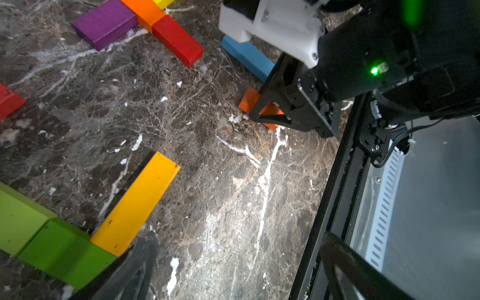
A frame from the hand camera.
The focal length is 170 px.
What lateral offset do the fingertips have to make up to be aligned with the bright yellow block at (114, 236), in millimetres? Left: 109 millimetres.
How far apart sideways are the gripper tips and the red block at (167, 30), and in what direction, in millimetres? Left: 85 millimetres.
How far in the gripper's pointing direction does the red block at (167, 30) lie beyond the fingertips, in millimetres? Around 187 millimetres.
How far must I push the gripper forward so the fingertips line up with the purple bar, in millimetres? Around 165 millimetres.
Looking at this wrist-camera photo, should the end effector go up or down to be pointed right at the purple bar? Up.
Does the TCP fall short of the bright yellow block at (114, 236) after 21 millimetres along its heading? Yes.
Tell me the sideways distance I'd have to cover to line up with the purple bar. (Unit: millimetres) Left: 144 millimetres.
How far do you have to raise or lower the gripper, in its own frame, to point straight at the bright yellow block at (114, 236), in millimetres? Down: 48 millimetres.
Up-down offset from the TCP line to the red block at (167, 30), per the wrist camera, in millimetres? Up: 113 millimetres.
